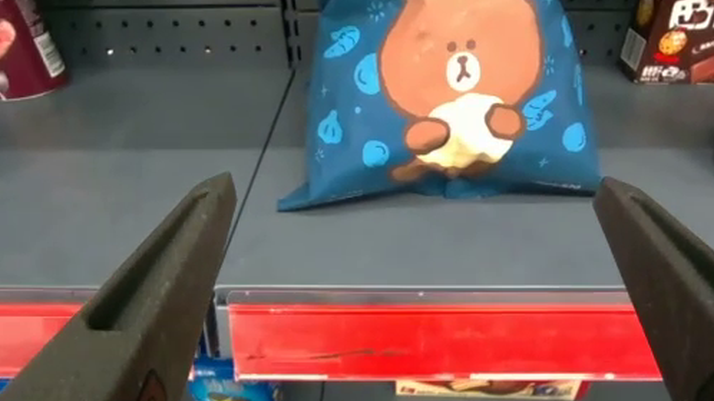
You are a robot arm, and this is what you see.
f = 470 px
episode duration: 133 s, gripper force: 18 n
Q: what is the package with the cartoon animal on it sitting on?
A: a grey shelf
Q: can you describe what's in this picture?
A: a gripper is reaching toward a blue package with a cartoon brown bear on it, sitting on a grey store shelf with a red strip along the front edge.
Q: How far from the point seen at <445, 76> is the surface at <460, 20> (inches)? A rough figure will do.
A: 1 inch.
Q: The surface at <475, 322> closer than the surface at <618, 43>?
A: Yes.
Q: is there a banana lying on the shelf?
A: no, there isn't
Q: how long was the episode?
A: 133 s
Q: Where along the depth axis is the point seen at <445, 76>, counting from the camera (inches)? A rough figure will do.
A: 9 inches.
